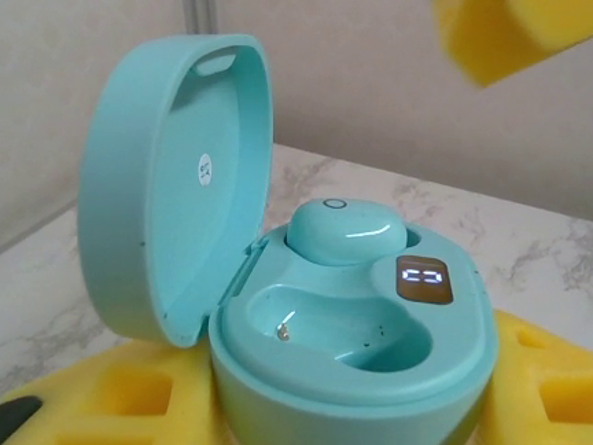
Tell me how much more distant point (437, 61) is than point (188, 267). Roughly is fine. Tell me briefly.
Estimated 618 millimetres.
Given 40 millimetres, is point (113, 357) nearer the camera than that? (yes/no)
no
What distance separates the teal charging case at (352, 401) from the camera? Roughly is fine. Answer in a sentence.
That's 58 millimetres.
Is point (18, 433) in front of point (66, 111), as seen from the camera? (yes/no)
yes
Need the closer of point (361, 74) and point (58, 268) to the camera. Answer in a sentence.
Point (58, 268) is nearer.
